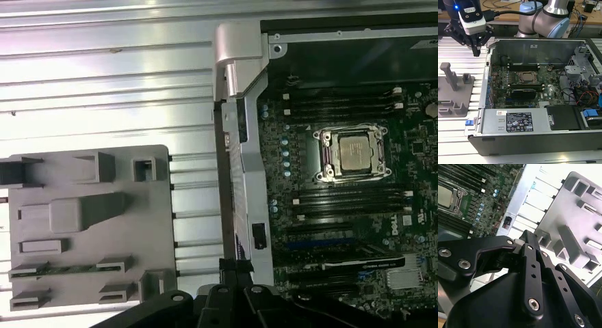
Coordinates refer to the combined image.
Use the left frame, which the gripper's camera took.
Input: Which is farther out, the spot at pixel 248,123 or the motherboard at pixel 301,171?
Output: The motherboard at pixel 301,171
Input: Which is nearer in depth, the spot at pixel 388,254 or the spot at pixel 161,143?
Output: The spot at pixel 388,254
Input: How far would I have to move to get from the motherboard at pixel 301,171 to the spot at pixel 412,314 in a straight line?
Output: 9.3 inches
